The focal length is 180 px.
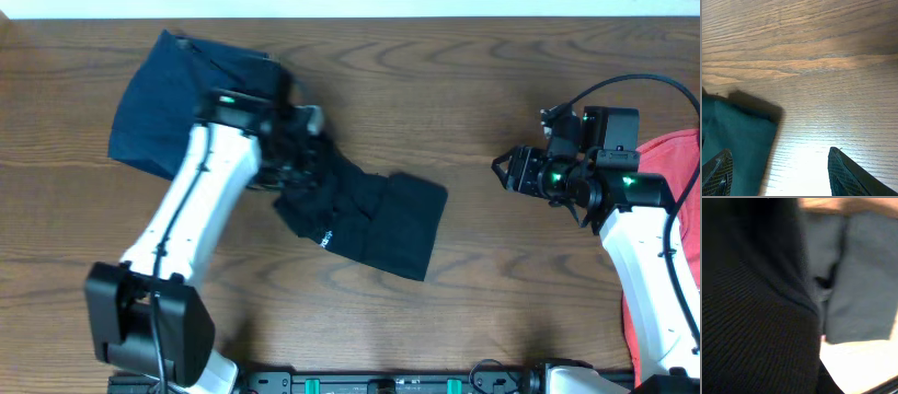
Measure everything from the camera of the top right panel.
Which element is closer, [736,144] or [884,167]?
[884,167]

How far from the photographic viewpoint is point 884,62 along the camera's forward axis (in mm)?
227

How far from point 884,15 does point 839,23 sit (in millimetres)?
53

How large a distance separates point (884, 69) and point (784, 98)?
0.447 feet

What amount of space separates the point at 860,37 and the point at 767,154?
0.676ft

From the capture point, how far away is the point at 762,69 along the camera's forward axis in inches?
11.07

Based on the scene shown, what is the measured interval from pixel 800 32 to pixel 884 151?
0.632ft

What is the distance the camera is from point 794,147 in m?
0.26

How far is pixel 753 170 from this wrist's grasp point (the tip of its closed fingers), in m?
0.18

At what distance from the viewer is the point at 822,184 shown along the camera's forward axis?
243 millimetres

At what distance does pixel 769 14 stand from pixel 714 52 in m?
0.13

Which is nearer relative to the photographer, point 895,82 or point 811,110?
point 895,82

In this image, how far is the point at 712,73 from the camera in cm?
31.6

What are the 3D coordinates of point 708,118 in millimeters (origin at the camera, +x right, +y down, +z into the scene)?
(-154, 34, 280)

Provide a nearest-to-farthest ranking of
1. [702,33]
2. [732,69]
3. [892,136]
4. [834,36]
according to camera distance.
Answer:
[892,136], [834,36], [732,69], [702,33]

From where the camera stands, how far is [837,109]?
9.50 inches

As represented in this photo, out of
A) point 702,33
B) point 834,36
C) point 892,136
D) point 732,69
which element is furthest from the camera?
point 702,33

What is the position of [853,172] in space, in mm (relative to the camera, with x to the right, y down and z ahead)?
(20, 28, 69)

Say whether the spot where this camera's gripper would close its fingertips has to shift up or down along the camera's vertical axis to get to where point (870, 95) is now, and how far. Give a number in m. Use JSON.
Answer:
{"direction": "up", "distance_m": 0.038}

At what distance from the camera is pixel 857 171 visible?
70 mm

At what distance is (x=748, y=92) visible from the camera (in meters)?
0.29

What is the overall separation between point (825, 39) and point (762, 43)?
0.335 feet

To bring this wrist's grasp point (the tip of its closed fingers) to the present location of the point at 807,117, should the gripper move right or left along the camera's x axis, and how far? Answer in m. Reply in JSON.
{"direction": "right", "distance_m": 0.022}

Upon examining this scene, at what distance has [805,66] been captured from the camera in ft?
0.85

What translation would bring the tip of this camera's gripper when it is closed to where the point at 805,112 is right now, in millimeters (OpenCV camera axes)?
(19, -14, 161)

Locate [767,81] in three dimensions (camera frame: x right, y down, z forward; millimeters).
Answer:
(-53, -26, 277)
